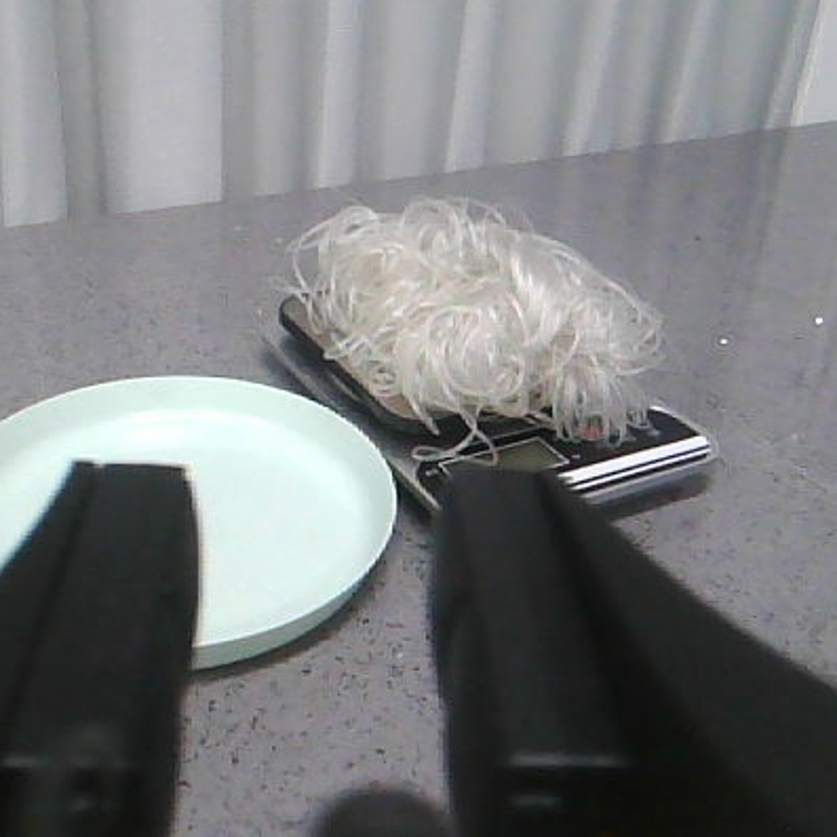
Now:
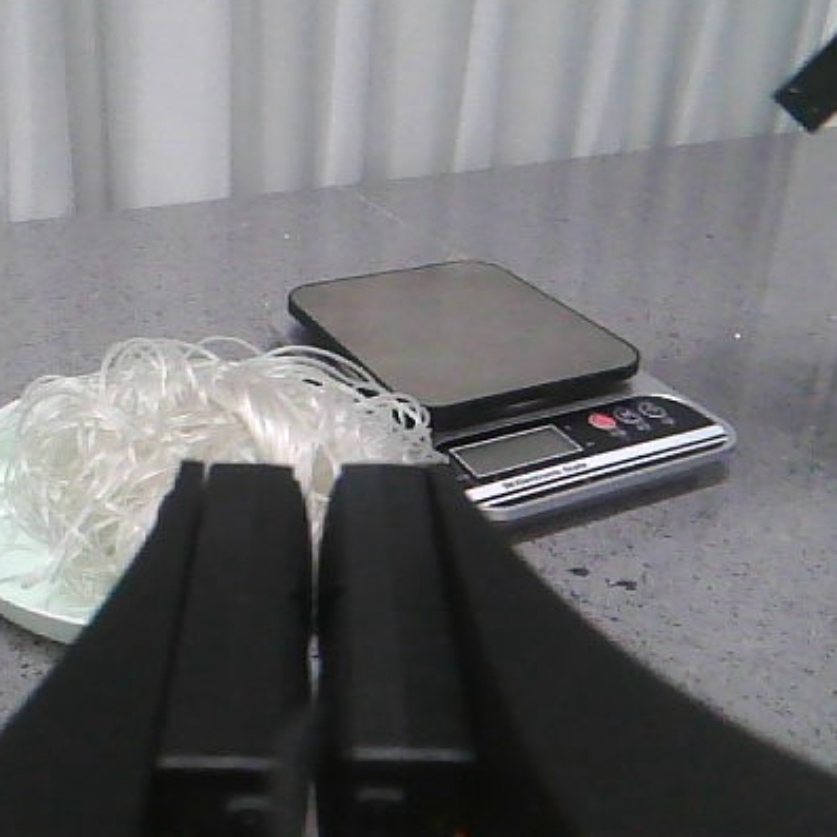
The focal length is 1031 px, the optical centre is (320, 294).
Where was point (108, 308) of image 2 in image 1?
[102, 316]
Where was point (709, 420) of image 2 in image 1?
[693, 431]
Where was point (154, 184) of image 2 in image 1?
[148, 187]
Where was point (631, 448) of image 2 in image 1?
[616, 460]
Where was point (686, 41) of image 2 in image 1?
[676, 39]
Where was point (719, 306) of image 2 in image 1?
[707, 310]
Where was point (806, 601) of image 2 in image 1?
[785, 613]
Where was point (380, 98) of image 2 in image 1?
[372, 99]
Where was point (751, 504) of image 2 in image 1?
[733, 515]
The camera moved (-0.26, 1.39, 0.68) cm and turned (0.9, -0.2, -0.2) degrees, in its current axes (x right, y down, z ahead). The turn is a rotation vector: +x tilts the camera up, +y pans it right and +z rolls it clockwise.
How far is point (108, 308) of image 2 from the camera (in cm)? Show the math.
Match in image 1: (102, 316)
Lens distortion: small
Without the rotation = (102, 316) rotated by (-0.9, 0.2, 0.2) degrees = (106, 331)
Disparity in y = 331 - 308 = 23 px
Pixels from centre = 331 - 294 = 37 px
Depth = (focal length * move down - pixels from centre * move ahead) / disparity = (1031 * 1.39 - 37 * 0.68) / 23 = (1433.09 - 25.16) / 23 = 1407.93 / 23 = 61.2 cm
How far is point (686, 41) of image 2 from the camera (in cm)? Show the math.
Match in image 1: (676, 39)
Lens distortion: small
Without the rotation = (676, 39) rotated by (-0.9, 0.2, 0.2) degrees = (680, 57)
Disparity in y = 57 - 41 = 16 px
Pixels from centre = 57 - 294 = -237 px
Depth = (focal length * move down - pixels from centre * move ahead) / disparity = (1031 * 1.39 - (-237) * 0.68) / 16 = (1433.09 - (-161.16)) / 16 = 1594.25 / 16 = 99.6 cm
